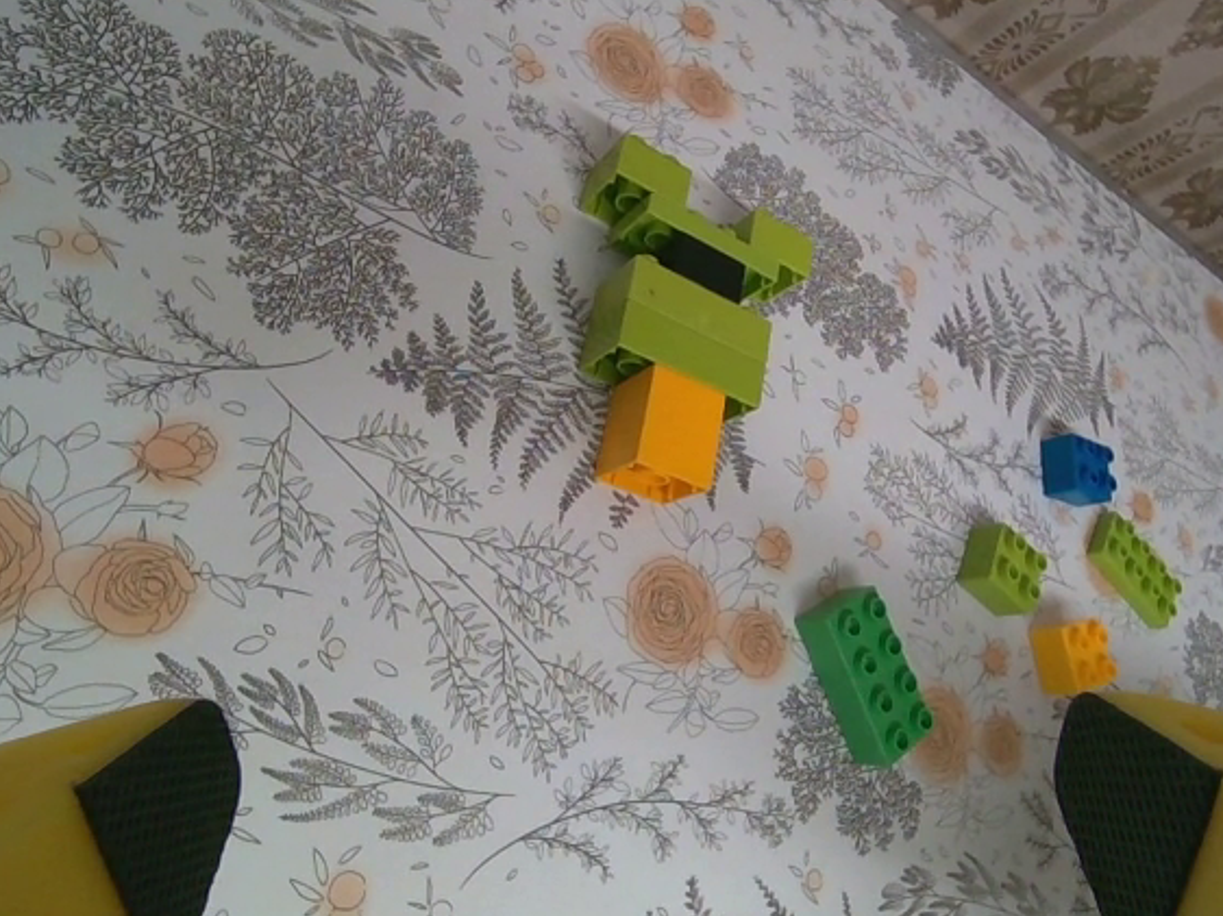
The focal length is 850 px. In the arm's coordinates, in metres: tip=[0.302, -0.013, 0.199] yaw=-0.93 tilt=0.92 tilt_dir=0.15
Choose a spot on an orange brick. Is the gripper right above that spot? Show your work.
Orange brick: pixel (660, 431)
Where the gripper would land: (308, 725)
Offset right in the image ≈ 0.102 m
Offset up in the image ≈ 0.096 m
Image right, in the arm's axes = (cos(yaw), sin(yaw)) = (cos(-0.93), sin(-0.93)) = (0.598, -0.802)
Image up, in the arm's axes = (-sin(yaw), cos(yaw)) = (0.802, 0.598)
Move = offset right · image right + offset up · image up = 0.102 · (0.598, -0.802) + 0.096 · (0.802, 0.598) = (0.138, -0.024) m
New position = tip + move = (0.302, -0.013) + (0.138, -0.024) = (0.440, -0.037) m
Length of the move = √(0.138² + (-0.024)²) = 0.140 m
Lined up (within 0.02 m)? 0.140 ≥ 0.02, so no
